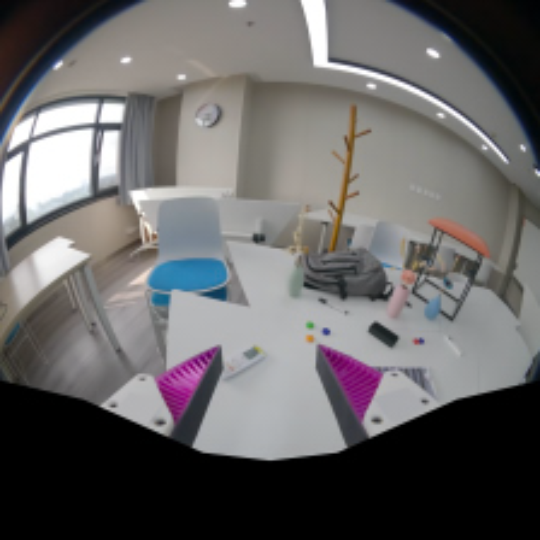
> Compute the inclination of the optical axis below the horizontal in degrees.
approximately 28 deg
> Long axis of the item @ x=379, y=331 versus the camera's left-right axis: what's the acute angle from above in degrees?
approximately 52 deg
